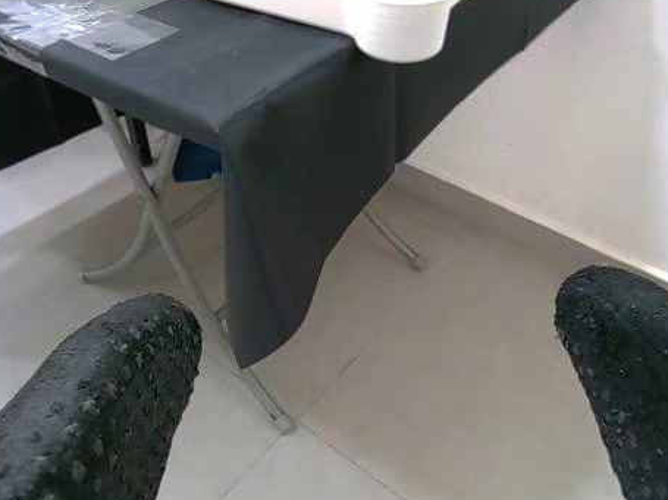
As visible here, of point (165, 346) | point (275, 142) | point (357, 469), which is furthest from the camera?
point (357, 469)

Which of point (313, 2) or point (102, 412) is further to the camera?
point (313, 2)

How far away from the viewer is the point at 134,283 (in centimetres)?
118.2

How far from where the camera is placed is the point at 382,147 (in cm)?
42.8

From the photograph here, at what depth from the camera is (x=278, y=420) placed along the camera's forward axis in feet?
3.160

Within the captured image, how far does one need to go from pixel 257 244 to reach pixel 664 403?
285 mm

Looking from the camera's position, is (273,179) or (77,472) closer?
(77,472)

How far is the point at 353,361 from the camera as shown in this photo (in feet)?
3.456

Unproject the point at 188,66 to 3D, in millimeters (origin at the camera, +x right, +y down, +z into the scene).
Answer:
(-85, -107, 353)

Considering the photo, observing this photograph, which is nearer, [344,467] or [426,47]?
[426,47]

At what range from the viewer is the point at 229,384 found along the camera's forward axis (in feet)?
3.325

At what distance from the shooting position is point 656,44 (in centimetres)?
93.1

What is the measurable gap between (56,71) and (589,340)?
390 millimetres

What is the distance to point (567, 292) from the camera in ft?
0.323

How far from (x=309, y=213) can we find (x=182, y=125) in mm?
94

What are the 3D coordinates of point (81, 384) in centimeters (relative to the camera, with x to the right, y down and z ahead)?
(-2.9, 1.6, 6.9)

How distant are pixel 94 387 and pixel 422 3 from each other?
30.8 centimetres

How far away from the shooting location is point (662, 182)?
3.472 feet

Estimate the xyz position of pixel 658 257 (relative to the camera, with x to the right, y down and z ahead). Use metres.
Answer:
(0.628, 0.014, 1.148)

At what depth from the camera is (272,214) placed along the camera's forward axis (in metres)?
0.348

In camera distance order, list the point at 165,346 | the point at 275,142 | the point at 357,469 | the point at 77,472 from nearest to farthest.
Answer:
the point at 77,472
the point at 165,346
the point at 275,142
the point at 357,469

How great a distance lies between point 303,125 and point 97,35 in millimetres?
152
